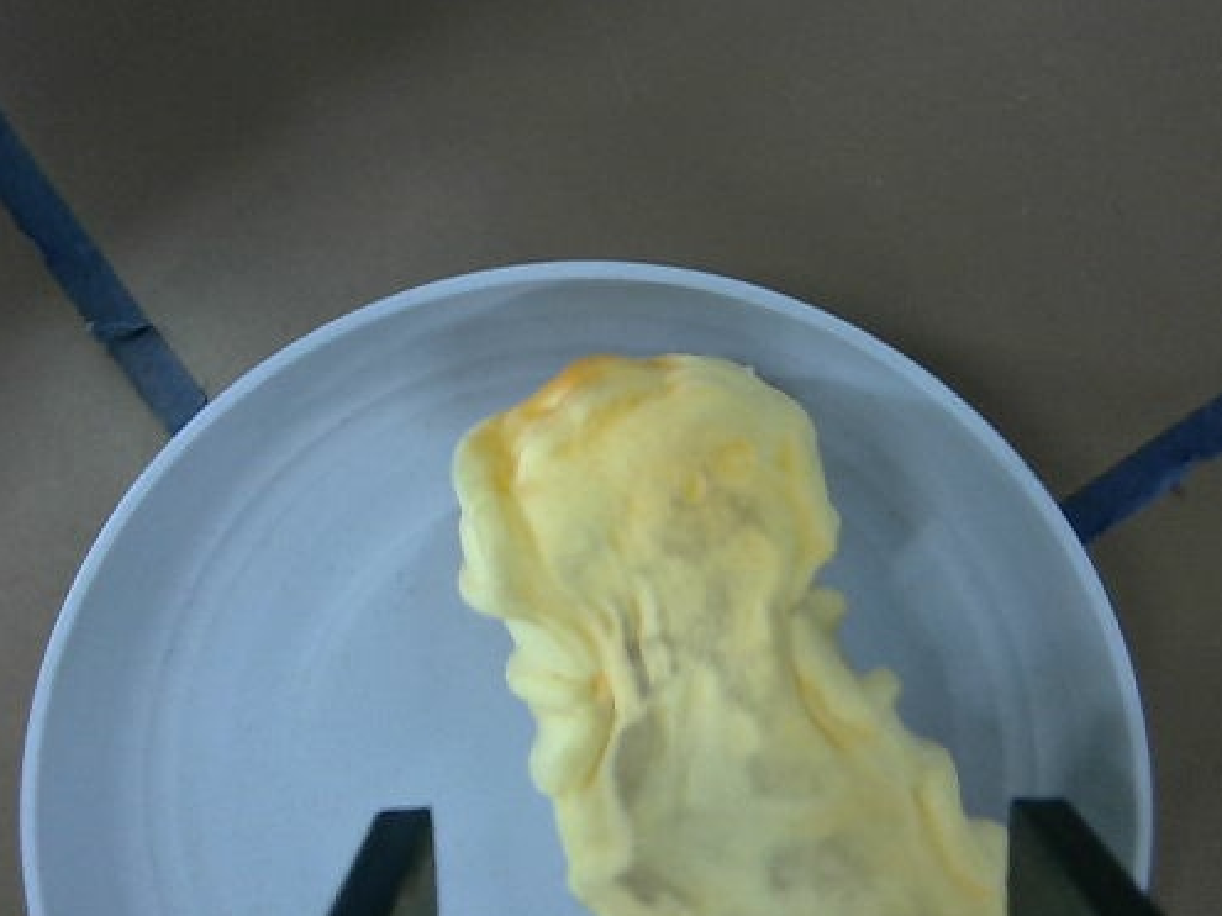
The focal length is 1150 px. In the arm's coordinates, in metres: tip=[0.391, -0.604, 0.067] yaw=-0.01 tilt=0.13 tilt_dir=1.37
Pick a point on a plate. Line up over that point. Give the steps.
Plate: at (267, 672)
Spot straight below the gripper: (704, 801)
Error right in the picture ≈ -0.080 m
Error up in the picture ≈ 0.014 m
Picture right, in the arm's axes = (cos(yaw), sin(yaw)) = (cos(-0.01), sin(-0.01)) = (1.000, -0.010)
Picture up, in the arm's axes = (-sin(yaw), cos(yaw)) = (0.010, 1.000)
Move = error right × picture right + error up × picture up = -0.080 × (1.000, -0.010) + 0.014 × (0.010, 1.000) = (-0.080, 0.015) m
New position = tip + move = (0.391, -0.604) + (-0.080, 0.015) = (0.311, -0.589) m
Distance to move = √((-0.080)² + 0.015²) = 0.081 m
Lined up before the move (within 0.02 m)? 0.081 ≥ 0.02, so no
